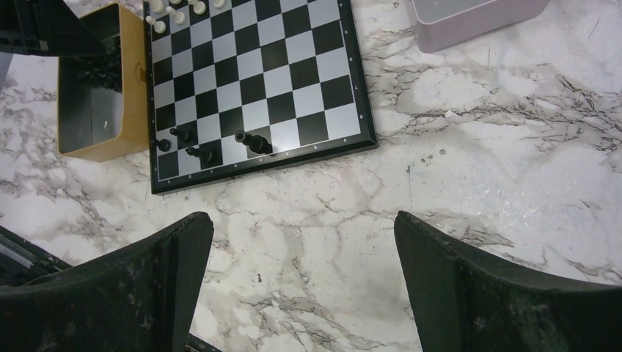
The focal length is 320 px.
What is the Euclidean distance from the gripper fingertips to the board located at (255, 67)?
A. 10.5 in
B. 21.1 in
A
need to line the fingers up with the tan box located at (102, 114), which way, left or right?
A. right
B. left
B
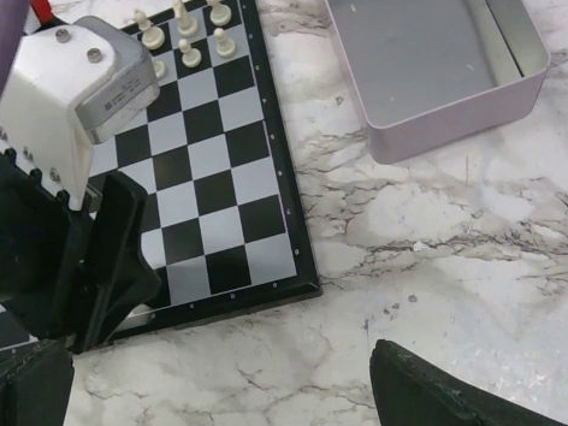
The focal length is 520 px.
What is the Euclidean distance from the gripper fingertips to the board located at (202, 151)?
A. 24.5 in
B. 2.5 in
C. 11.5 in
D. 5.4 in
C
need to line the fingers up with the grey rectangular metal tray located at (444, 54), which way, left or right?
A. right
B. left
A
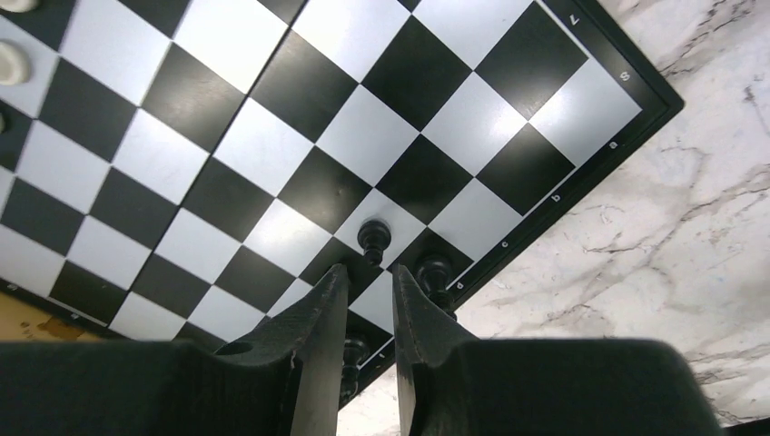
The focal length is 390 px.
What is the Euclidean distance from the gripper fingertips to the board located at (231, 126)?
A. 11.2 in
B. 6.1 in
C. 3.3 in
C
